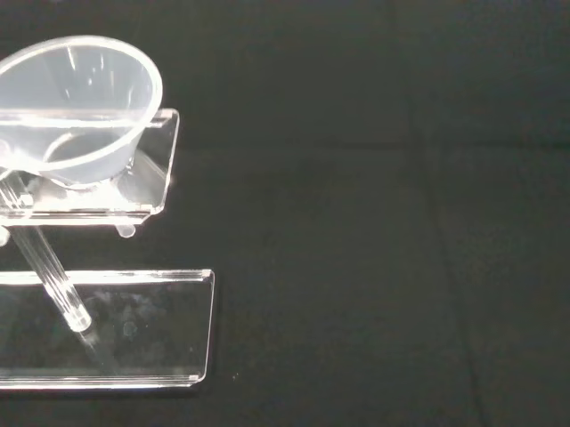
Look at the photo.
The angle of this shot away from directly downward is 40 degrees.
